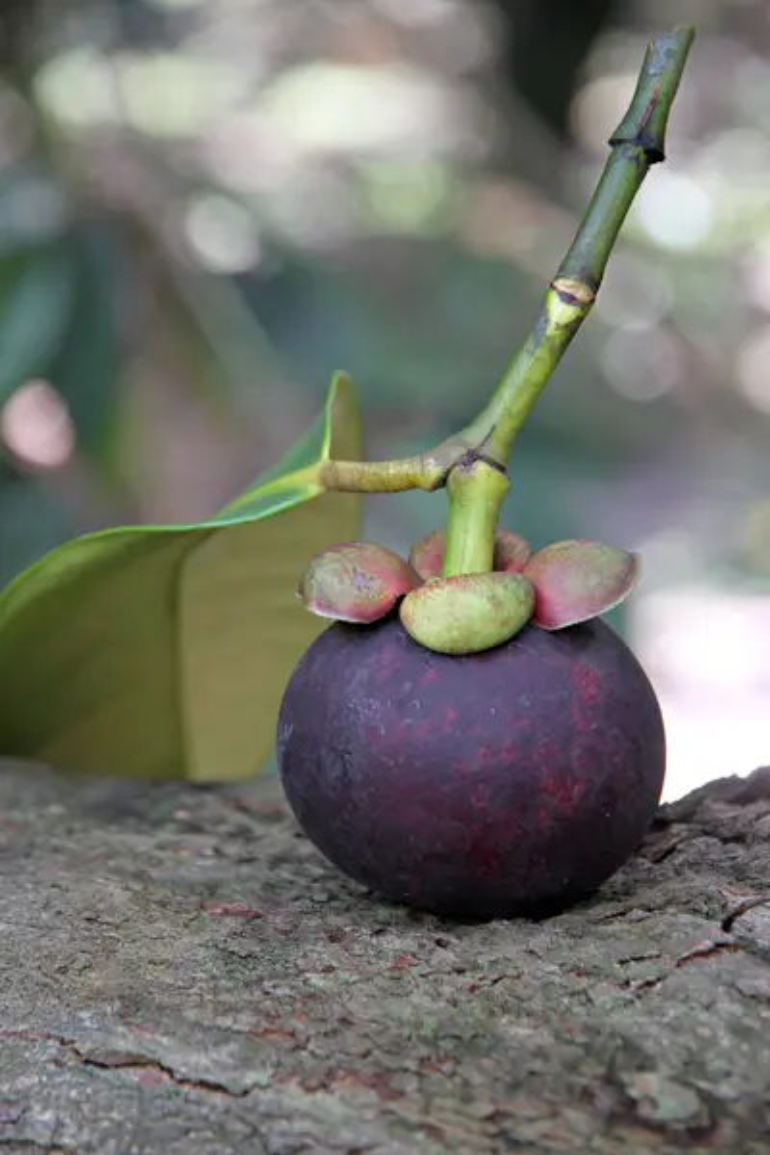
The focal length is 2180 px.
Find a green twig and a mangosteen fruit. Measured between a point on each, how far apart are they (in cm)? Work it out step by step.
Green twig: at (545, 339), depth: about 35.7 cm
Mangosteen fruit: at (474, 763), depth: about 33.9 cm
Gap across the image: about 6.9 cm
Depth gap = 35.7 - 33.9 = 1.8 cm
Straight-line distance = sqrt(gap across the image^2 + depth gap^2) = sqrt(6.9^2 + 1.8^2) = 7.1 cm
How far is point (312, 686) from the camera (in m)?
0.356
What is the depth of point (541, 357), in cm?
35.7
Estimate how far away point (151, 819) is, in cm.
43.6
